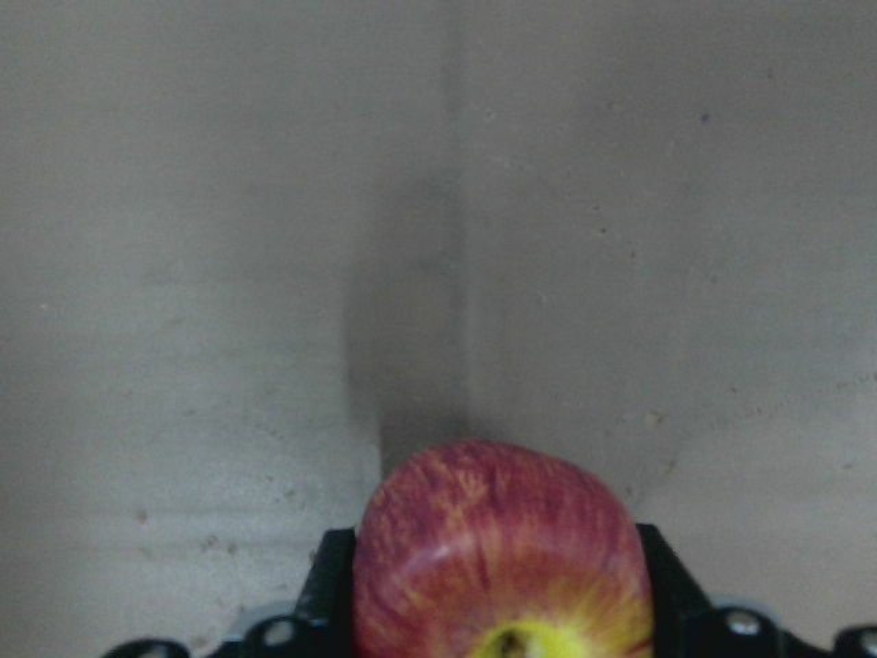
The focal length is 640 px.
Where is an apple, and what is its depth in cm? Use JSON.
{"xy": [498, 551], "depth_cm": 11.4}
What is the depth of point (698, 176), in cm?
15.7
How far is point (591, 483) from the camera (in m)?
0.131
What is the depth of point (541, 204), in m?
0.157
